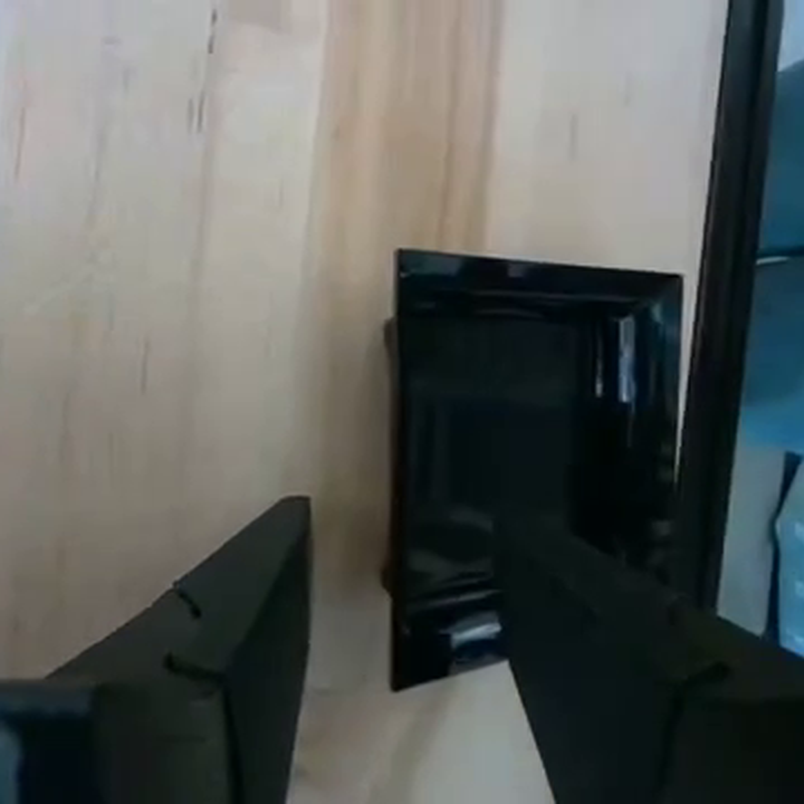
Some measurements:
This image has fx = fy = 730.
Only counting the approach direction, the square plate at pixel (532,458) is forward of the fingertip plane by 0.4 inches.
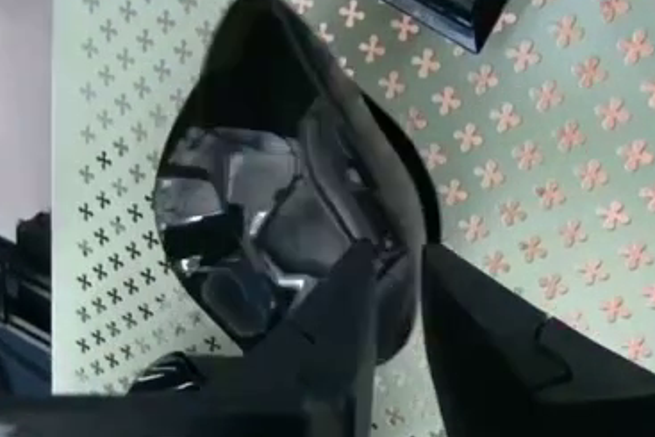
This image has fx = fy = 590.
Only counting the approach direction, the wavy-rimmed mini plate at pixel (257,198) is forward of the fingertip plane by 1.7 inches.
